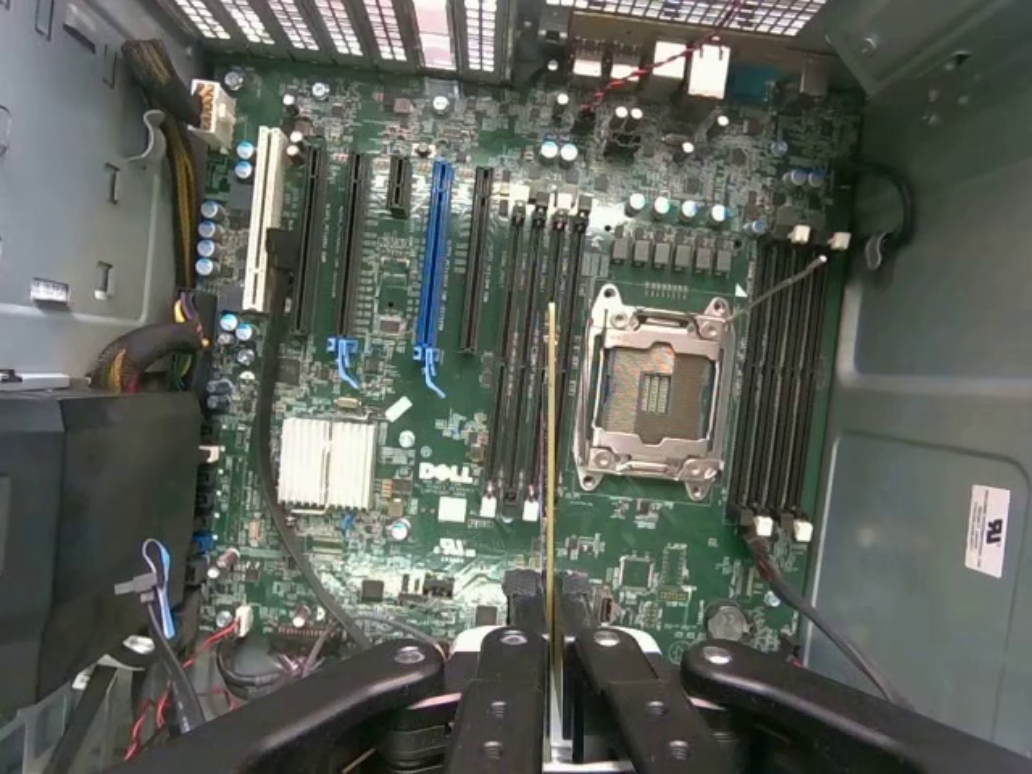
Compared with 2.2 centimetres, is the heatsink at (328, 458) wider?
Yep
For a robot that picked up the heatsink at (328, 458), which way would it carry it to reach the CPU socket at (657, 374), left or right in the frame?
right
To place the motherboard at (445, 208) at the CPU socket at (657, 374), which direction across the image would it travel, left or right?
right
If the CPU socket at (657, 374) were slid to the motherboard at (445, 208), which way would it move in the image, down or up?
up
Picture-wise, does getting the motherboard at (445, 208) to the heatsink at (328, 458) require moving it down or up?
down
